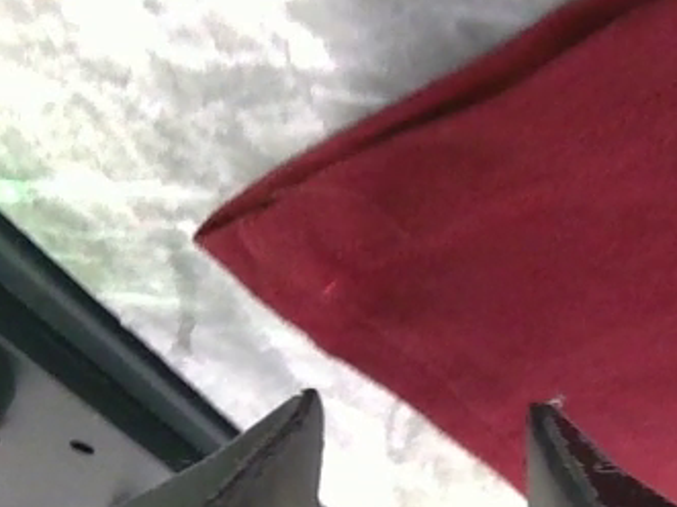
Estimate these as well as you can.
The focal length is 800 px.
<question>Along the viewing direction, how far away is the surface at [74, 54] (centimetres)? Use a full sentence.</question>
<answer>Measured from the camera, the surface at [74, 54] is 12.8 centimetres away.</answer>
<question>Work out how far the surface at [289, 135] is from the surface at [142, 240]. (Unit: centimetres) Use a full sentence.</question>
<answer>The real-world distance between the surface at [289, 135] and the surface at [142, 240] is approximately 4.2 centimetres.</answer>
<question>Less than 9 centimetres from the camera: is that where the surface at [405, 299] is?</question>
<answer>no</answer>
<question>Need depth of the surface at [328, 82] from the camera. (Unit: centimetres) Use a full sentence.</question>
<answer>The surface at [328, 82] has a depth from the camera of 12.0 centimetres.</answer>
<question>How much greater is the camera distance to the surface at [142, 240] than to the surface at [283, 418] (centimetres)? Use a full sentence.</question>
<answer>The front-to-back separation from the surface at [283, 418] back to the surface at [142, 240] is 2.5 centimetres.</answer>
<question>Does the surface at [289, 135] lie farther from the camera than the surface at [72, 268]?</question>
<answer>no</answer>
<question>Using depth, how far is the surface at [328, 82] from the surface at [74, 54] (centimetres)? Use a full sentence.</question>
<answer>The vector from the surface at [328, 82] to the surface at [74, 54] has a length of 3.8 centimetres.</answer>
